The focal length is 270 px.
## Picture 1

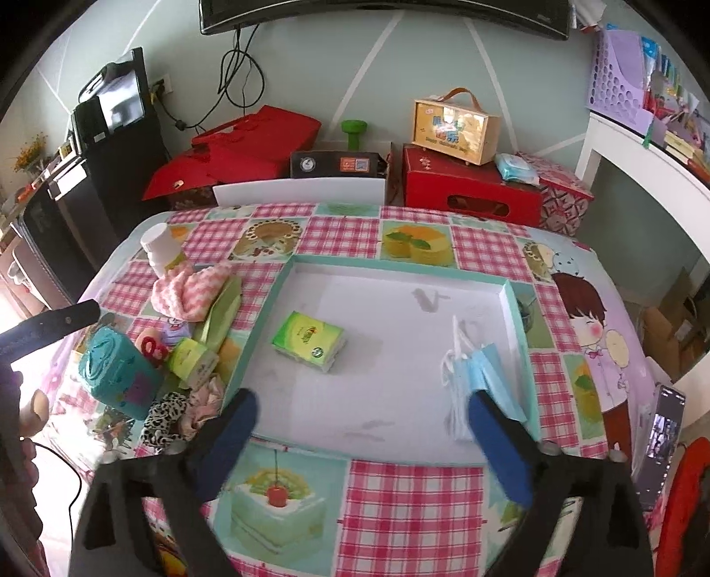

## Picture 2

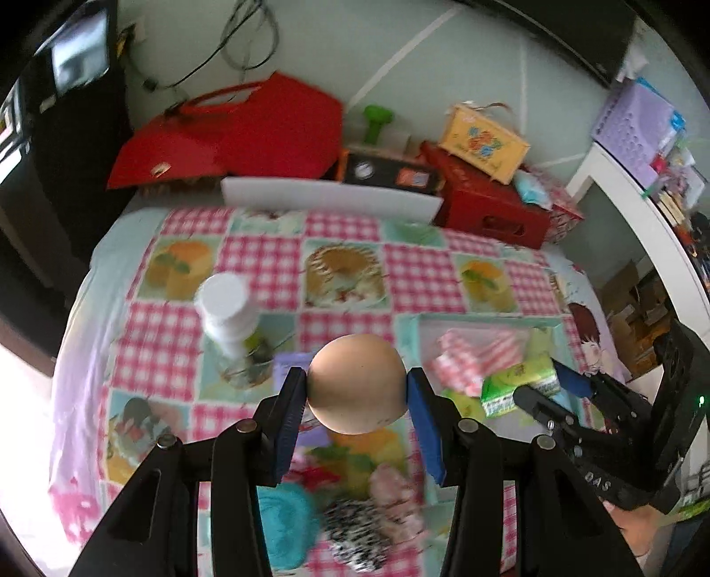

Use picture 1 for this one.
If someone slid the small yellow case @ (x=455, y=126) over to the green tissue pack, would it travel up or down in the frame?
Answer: Down.
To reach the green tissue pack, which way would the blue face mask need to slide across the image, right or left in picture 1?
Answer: Left.
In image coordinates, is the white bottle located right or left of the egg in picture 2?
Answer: Left.
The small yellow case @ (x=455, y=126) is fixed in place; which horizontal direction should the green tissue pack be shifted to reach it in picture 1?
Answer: Right.
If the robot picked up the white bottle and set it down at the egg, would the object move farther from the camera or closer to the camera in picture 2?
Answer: Closer.
